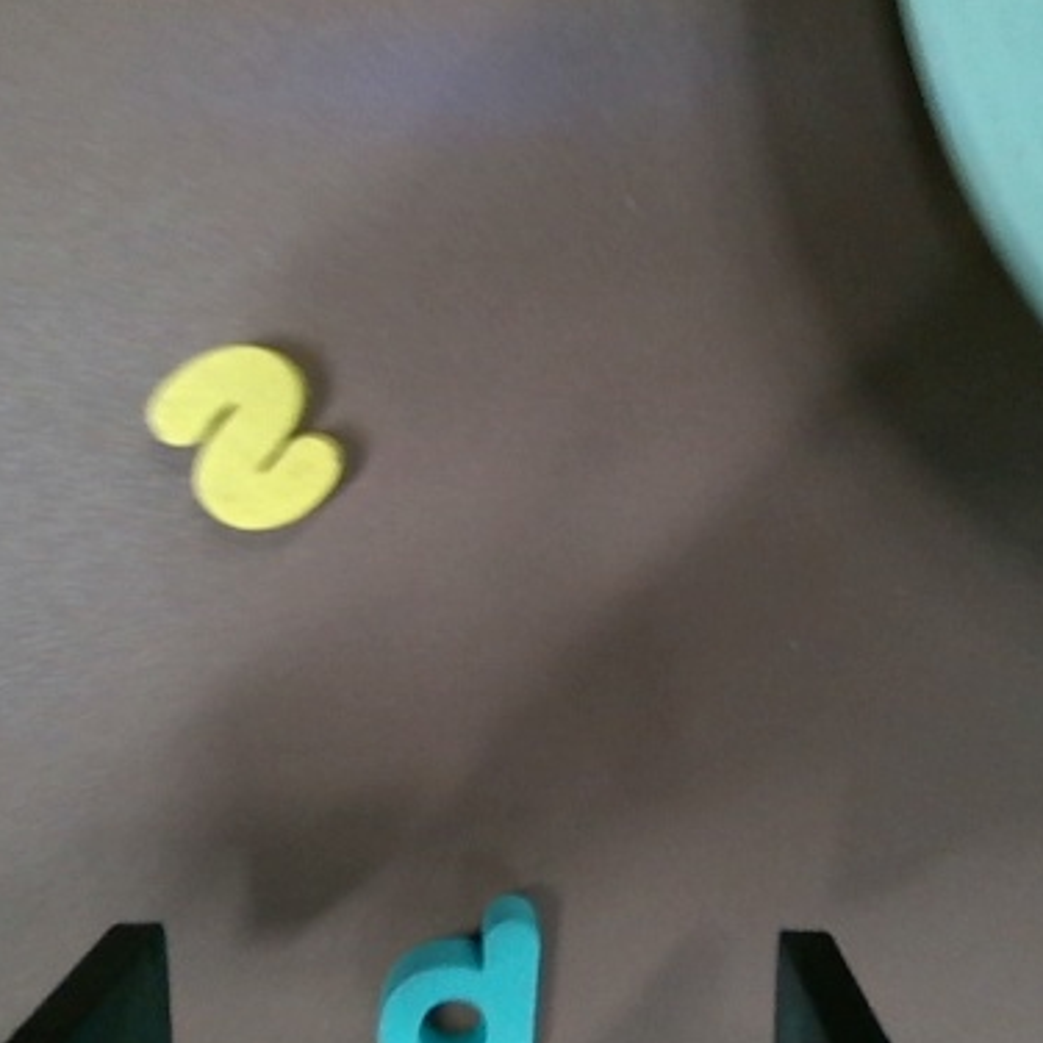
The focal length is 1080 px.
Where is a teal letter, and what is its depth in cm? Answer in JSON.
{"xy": [481, 977], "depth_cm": 16.4}
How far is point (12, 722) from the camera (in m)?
0.158
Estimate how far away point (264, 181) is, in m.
0.144
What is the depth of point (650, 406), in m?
0.154
